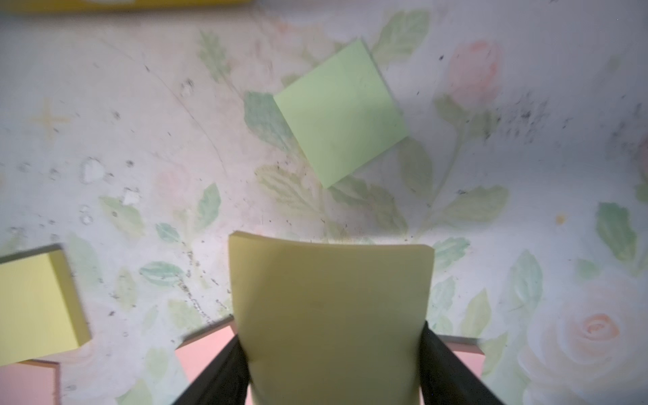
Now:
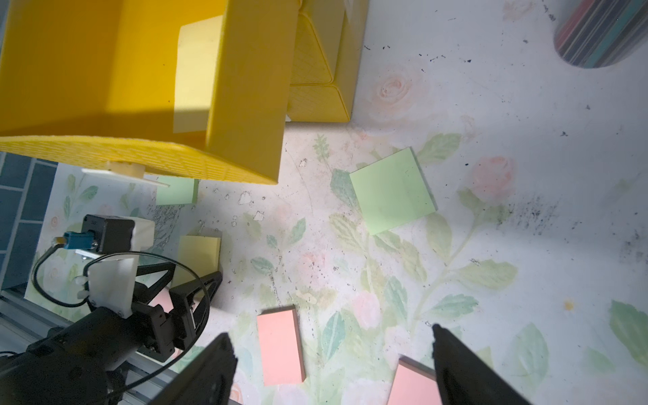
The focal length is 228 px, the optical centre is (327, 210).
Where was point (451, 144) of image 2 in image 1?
[418, 27]
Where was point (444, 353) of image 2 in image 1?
on the gripper
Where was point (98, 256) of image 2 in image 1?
moved
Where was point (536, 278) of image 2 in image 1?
[528, 196]
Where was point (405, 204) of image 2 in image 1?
[366, 132]
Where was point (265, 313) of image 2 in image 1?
[189, 341]
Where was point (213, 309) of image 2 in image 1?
[96, 361]
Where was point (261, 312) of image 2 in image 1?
[182, 340]
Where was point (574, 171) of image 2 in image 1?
[566, 51]
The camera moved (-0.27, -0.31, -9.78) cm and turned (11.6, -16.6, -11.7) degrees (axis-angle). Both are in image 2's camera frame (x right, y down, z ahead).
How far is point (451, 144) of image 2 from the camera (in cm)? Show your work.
In image 1: (418, 27)
Lens distortion: small, but non-square pixels can throw off triangulation
Estimated depth ≈ 26.0 cm
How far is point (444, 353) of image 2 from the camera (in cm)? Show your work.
In image 1: it moves with the camera, so can't triangulate
Estimated depth ≈ 8.2 cm
